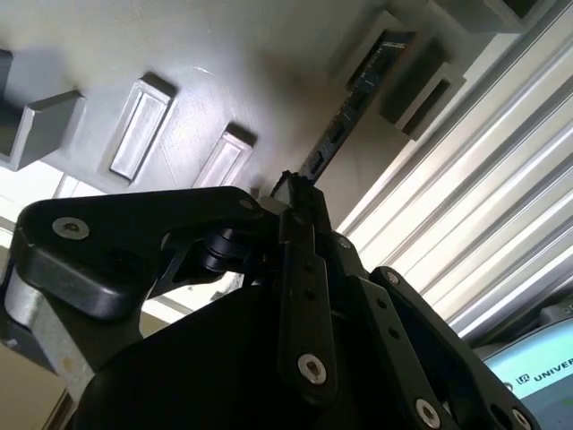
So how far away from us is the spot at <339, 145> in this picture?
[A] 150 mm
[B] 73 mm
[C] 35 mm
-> [A] 150 mm
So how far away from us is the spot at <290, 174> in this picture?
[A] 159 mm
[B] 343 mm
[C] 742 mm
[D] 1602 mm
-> [A] 159 mm
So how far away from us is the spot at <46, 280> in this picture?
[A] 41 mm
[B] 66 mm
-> [B] 66 mm
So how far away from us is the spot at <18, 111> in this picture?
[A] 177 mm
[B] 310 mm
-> [A] 177 mm
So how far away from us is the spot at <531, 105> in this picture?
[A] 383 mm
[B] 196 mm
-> [B] 196 mm
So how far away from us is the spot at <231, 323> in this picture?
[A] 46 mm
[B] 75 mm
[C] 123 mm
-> [B] 75 mm
